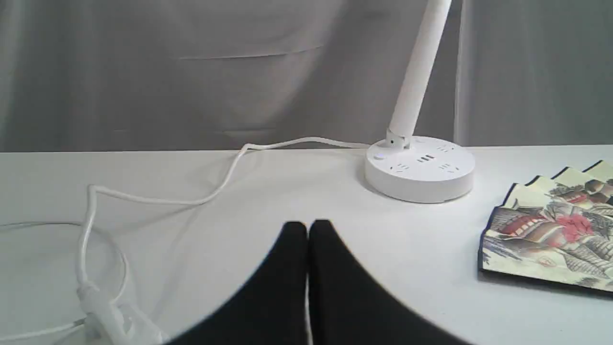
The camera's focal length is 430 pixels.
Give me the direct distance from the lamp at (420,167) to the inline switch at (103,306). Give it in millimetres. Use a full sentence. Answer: The 3D distance between the lamp at (420,167) and the inline switch at (103,306) comes to 398 millimeters.
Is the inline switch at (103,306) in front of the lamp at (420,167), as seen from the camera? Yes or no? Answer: Yes
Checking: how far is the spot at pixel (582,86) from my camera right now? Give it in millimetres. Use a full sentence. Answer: From the viewpoint of this photo, the spot at pixel (582,86) is 1349 millimeters away.
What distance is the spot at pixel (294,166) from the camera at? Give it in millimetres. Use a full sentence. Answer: The depth of the spot at pixel (294,166) is 653 millimeters.
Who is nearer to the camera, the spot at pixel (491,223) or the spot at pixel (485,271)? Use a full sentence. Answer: Between the spot at pixel (491,223) and the spot at pixel (485,271), the one that comes first in depth is the spot at pixel (485,271).
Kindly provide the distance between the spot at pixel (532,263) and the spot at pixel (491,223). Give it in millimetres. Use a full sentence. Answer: The spot at pixel (532,263) and the spot at pixel (491,223) sit about 79 millimeters from each other.
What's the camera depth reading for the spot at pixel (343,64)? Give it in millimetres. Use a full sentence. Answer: The spot at pixel (343,64) has a depth from the camera of 1412 millimeters.
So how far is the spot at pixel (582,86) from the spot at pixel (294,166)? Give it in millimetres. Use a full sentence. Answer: In the real scene, the spot at pixel (582,86) and the spot at pixel (294,166) are separated by 1144 millimeters, point to point.
